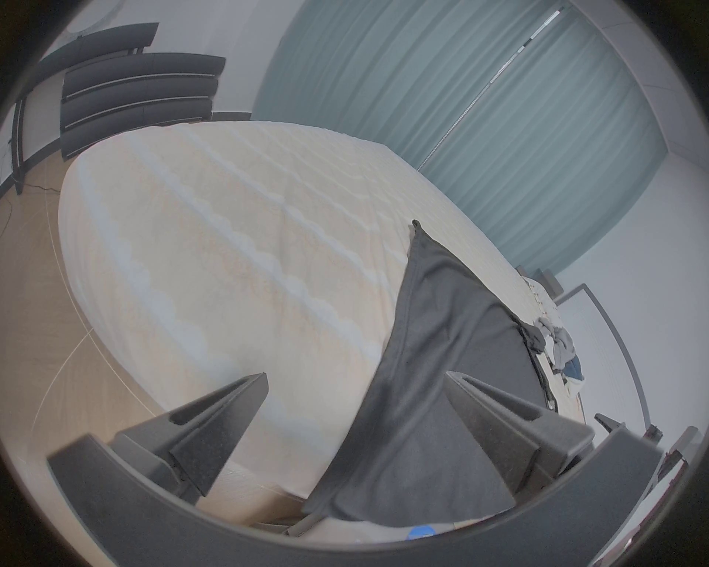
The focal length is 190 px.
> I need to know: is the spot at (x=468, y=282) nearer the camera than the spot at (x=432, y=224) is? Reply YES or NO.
YES
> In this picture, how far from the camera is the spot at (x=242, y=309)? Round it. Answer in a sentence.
Seen from the camera, the spot at (x=242, y=309) lies at a depth of 4 inches.
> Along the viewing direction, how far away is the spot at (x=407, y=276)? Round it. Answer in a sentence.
The camera is separated from the spot at (x=407, y=276) by 9 inches.
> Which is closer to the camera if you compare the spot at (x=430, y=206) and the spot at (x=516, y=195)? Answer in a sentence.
In the comparison between the spot at (x=430, y=206) and the spot at (x=516, y=195), the closer to the camera is the spot at (x=430, y=206).
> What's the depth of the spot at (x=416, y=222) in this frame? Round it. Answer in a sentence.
The distance between the camera and the spot at (x=416, y=222) comes out to 14 inches.
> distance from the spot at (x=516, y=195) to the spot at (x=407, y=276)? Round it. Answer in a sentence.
The actual distance between the spot at (x=516, y=195) and the spot at (x=407, y=276) is close to 66 inches.
